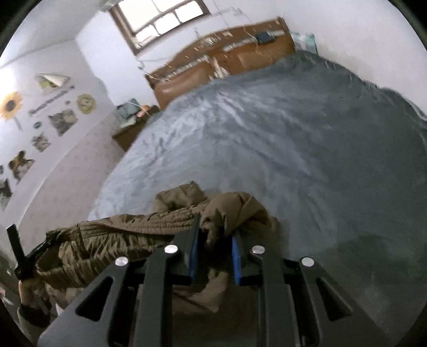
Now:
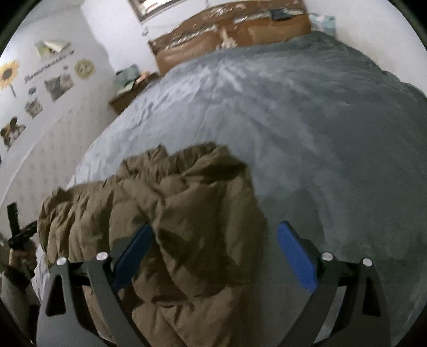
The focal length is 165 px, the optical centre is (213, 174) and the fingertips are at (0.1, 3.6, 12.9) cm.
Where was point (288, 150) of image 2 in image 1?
[288, 174]
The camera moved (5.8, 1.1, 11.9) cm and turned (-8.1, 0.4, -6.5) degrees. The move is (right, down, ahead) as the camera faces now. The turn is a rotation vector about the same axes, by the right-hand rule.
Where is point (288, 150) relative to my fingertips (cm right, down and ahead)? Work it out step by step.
Match in image 1: (288, 174)
Lens distortion: small
Corrected for the turn = (288, 174) rotated by (8.1, -0.4, 6.5) degrees = (288, 159)
Shift in y = 159 − 150 = 9 px, too small to triangulate
Estimated depth ≈ 29.4 cm
Right of the camera ≈ 14.5 cm
Down from the camera ≈ -4.7 cm
Offset = (right, down, depth) − fingertips = (14.5, -4.7, 29.4) − (0.1, 3.6, 12.9) = (14.4, -8.3, 16.5) cm
Would the fingertips close on that exact spot? no
